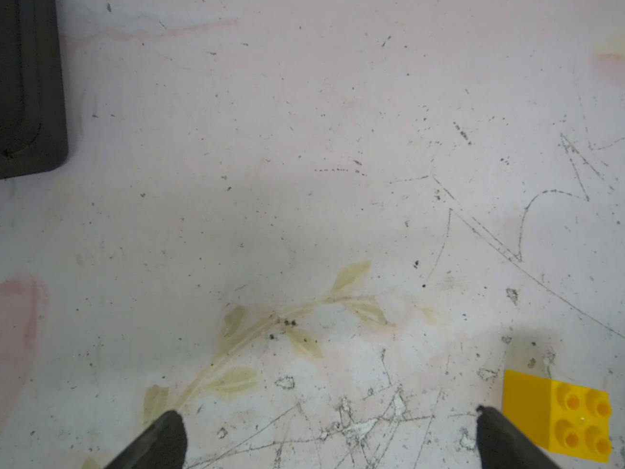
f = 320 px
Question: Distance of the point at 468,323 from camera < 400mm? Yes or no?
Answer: Yes.

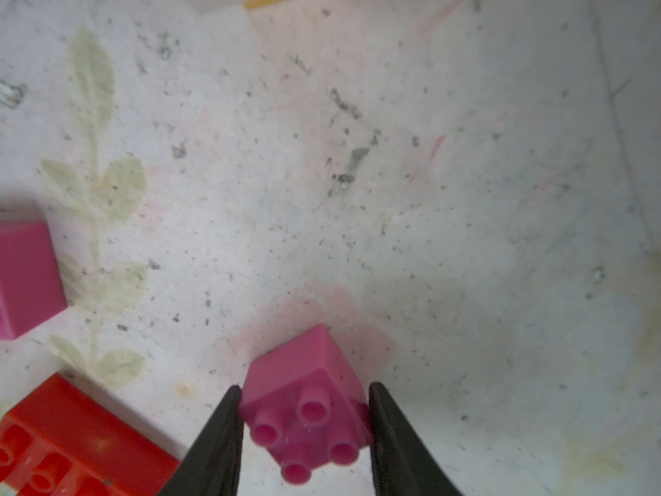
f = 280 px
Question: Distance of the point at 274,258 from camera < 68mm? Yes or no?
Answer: No.

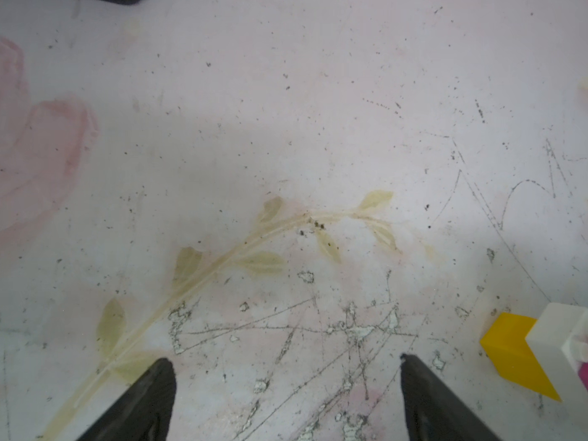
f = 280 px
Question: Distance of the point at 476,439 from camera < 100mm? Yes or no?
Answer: Yes.

